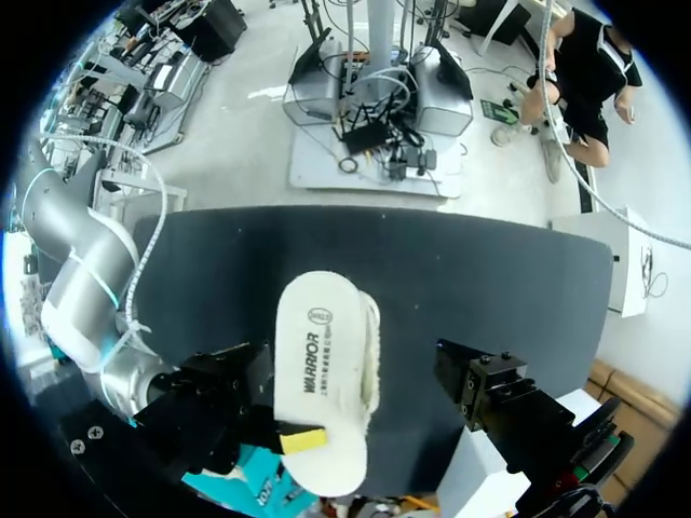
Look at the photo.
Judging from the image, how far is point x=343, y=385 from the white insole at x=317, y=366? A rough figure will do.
Roughly 1 inch.
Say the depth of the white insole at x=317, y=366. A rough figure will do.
Roughly 6 inches.
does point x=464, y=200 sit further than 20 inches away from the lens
yep
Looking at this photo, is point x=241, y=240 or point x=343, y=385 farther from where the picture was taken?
point x=241, y=240
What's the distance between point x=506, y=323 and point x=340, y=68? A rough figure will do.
It comes to 41 inches.
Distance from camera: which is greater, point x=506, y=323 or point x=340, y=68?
Point x=340, y=68 is the more distant one.
